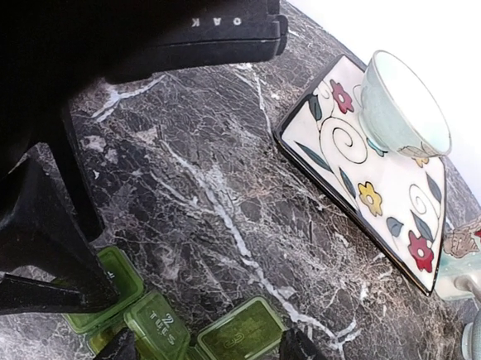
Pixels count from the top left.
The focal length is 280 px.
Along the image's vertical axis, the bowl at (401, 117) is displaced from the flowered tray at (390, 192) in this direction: up.
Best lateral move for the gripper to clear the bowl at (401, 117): left.
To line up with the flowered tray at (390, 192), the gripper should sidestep right.
